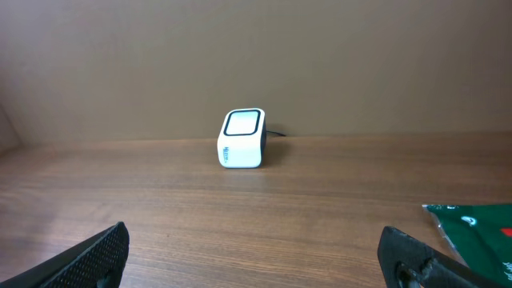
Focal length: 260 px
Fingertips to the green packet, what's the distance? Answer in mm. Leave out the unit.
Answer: 349
